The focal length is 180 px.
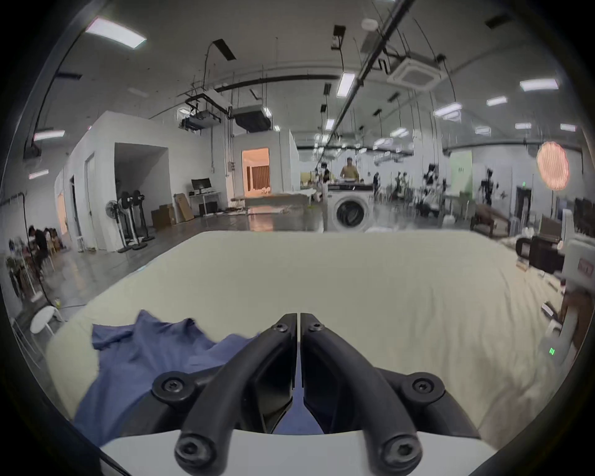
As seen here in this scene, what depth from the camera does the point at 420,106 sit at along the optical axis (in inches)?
182.65

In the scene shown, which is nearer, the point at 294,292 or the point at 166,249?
the point at 294,292

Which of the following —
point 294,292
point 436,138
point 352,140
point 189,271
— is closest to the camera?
point 294,292

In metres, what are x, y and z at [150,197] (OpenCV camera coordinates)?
(-4.665, -1.302, 4.179)

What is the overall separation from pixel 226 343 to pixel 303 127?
368.44 inches

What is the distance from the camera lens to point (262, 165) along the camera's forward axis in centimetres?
686.7

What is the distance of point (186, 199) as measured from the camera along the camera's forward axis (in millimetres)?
4726

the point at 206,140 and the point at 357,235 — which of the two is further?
the point at 206,140

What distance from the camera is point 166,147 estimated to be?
369.4 cm

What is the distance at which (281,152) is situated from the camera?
635.0 centimetres

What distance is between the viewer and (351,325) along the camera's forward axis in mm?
325

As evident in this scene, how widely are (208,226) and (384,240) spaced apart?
409.5 centimetres

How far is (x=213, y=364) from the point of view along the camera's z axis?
205 millimetres

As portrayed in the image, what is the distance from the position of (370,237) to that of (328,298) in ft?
1.87

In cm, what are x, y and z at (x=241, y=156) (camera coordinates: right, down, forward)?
(-228.8, -331.7, 634.7)

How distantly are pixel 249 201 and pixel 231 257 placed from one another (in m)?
1.46

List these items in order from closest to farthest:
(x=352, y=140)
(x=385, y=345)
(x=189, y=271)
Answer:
(x=385, y=345), (x=189, y=271), (x=352, y=140)

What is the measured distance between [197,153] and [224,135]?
47.38 inches

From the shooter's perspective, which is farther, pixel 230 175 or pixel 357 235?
pixel 230 175

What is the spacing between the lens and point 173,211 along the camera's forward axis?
4.30 meters

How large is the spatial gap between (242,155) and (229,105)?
2425 mm

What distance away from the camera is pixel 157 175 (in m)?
4.00

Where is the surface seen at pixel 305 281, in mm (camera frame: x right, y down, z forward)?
(21, 126, 498)
